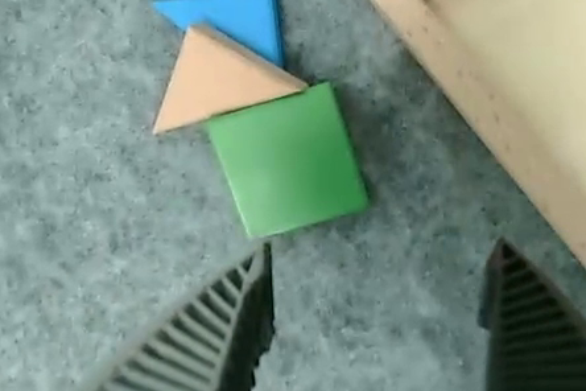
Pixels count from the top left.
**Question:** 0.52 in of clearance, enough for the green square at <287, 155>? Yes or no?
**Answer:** No.

